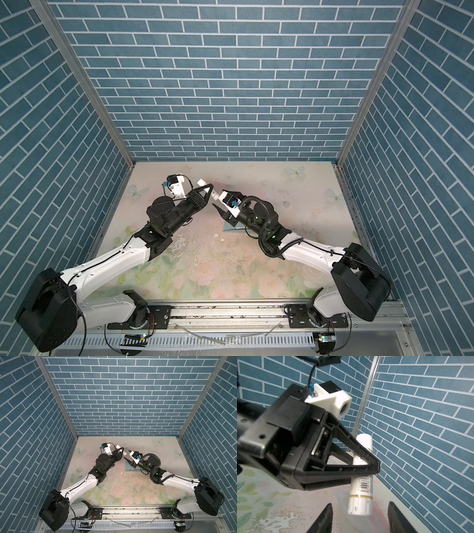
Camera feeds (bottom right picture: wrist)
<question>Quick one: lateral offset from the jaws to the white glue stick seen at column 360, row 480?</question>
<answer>Approximately 3 mm right.</answer>
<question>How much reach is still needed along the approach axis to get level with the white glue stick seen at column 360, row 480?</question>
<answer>Roughly 20 mm ahead of the tips.</answer>
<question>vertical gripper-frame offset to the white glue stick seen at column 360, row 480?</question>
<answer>Just 13 mm up.</answer>
